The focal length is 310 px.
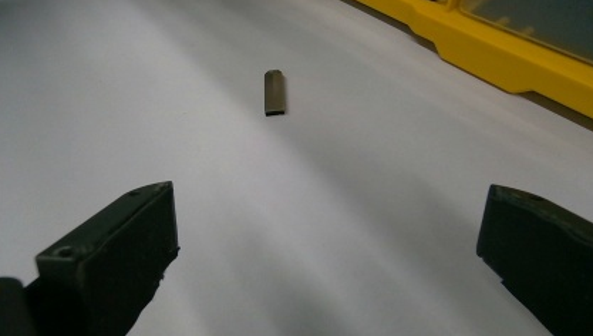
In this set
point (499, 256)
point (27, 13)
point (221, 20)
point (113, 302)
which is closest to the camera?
point (113, 302)

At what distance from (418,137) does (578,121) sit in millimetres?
86

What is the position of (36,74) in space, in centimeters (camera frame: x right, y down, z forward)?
(-20.3, -7.3, 23.9)

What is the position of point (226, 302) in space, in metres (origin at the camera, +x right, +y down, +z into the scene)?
(-0.030, 0.058, 0.132)

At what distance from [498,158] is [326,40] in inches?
5.47

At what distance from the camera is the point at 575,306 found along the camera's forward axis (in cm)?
6.6

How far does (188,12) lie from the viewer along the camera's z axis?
0.268m

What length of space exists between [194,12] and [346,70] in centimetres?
15.4

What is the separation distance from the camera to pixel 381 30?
8.98 inches

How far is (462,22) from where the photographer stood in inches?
7.37

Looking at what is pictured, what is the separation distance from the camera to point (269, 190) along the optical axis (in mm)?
161

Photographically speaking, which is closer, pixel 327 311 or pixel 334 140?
pixel 327 311

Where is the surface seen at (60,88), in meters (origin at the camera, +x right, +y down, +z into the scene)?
(-0.174, -0.058, 0.226)

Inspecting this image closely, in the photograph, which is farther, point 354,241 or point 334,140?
point 334,140

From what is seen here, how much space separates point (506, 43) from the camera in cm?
17.3

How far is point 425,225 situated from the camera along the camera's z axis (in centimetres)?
14.3

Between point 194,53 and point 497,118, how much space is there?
209 mm

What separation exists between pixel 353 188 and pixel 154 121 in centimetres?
13.3

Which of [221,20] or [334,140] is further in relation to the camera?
[221,20]

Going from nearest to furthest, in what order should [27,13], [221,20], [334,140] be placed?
[334,140]
[221,20]
[27,13]

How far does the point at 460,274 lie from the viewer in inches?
5.10

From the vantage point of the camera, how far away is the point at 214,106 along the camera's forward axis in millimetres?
200

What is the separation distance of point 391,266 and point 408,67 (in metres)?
0.133
